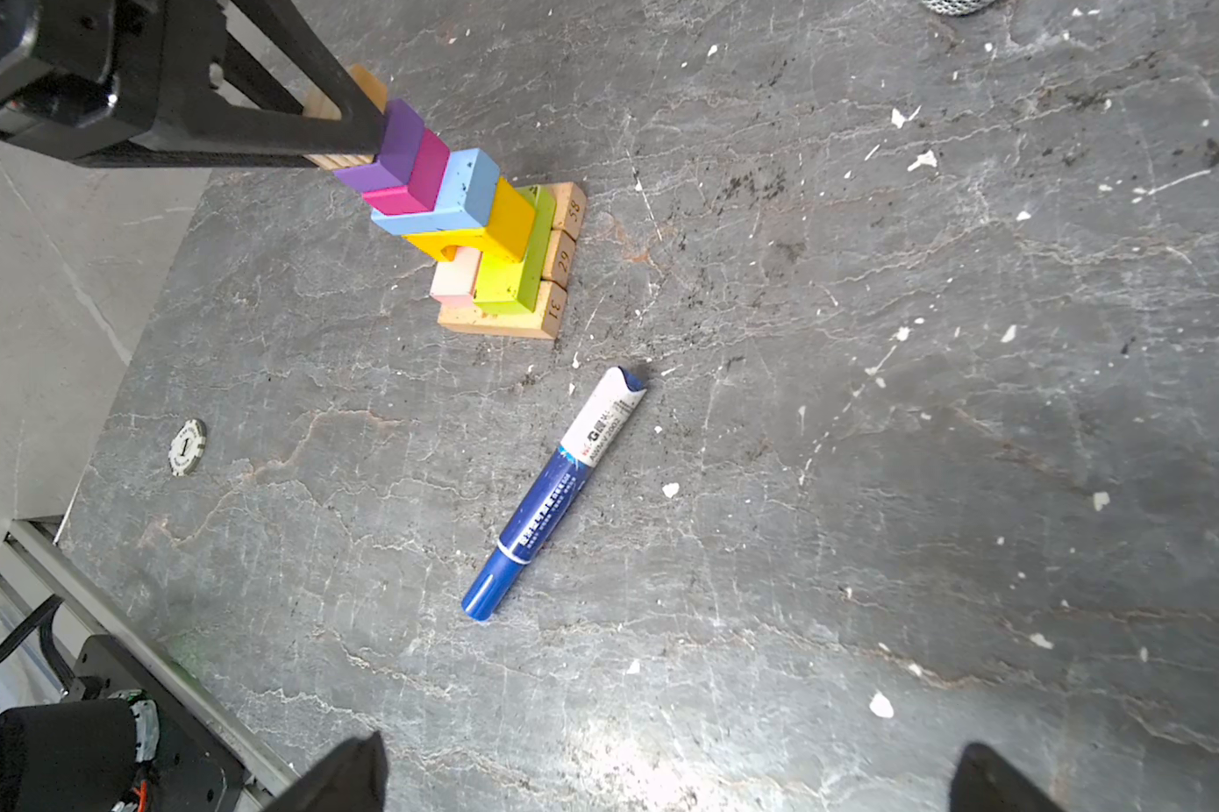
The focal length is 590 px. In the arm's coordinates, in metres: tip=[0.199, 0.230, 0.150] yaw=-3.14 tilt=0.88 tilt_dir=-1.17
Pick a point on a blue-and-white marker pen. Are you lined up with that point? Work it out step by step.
Blue-and-white marker pen: at (617, 395)
Spot straight below the gripper: (824, 693)
Offset right in the picture ≈ -0.077 m
Offset up in the picture ≈ 0.114 m
Picture right, in the arm's axes = (cos(yaw), sin(yaw)) = (cos(-3.14), sin(-3.14)) = (-1.000, -0.002)
Picture up, in the arm's axes = (-sin(yaw), cos(yaw)) = (0.002, -1.000)
Move = offset right × picture right + offset up × picture up = -0.077 × (-1.000, -0.002) + 0.114 × (0.002, -1.000) = (0.077, -0.114) m
Target = tip + move = (0.199, 0.230) + (0.077, -0.114) = (0.276, 0.116) m
Distance to move = √(0.077² + (-0.114)²) = 0.138 m
Lined up (within 0.02 m)? 0.138 ≥ 0.02, so no
